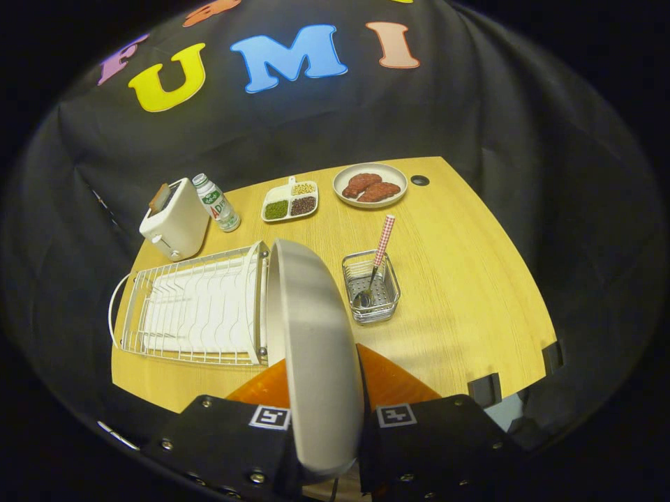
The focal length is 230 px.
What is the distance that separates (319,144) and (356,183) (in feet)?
1.001

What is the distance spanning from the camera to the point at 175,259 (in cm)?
52.1

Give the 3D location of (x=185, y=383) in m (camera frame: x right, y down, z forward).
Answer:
(-0.325, 0.321, 0.328)

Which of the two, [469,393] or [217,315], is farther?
[217,315]

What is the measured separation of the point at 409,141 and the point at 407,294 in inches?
29.22

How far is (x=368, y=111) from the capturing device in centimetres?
67.4

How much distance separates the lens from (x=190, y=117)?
20.58 inches

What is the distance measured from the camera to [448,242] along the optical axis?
0.458 meters

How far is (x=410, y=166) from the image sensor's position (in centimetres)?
67.0

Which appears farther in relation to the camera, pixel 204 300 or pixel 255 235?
pixel 255 235

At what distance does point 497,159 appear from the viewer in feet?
2.304

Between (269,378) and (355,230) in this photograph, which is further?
(355,230)

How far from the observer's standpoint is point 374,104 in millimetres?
649

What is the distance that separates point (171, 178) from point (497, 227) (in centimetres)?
109.1

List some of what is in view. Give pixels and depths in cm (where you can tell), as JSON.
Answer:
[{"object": "white toaster", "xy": [175, 219], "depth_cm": 45.6}, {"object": "small bottle", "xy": [216, 203], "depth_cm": 50.1}, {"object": "wooden table", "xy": [462, 279], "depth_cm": 39.2}, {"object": "small metal wire basket", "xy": [378, 287]}, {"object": "grey plate", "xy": [315, 334]}, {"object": "white wire dish rack", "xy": [197, 310]}]

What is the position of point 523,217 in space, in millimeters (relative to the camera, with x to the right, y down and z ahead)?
(815, -177, 729)

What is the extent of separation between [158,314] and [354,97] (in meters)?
0.966

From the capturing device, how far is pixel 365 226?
0.523 metres
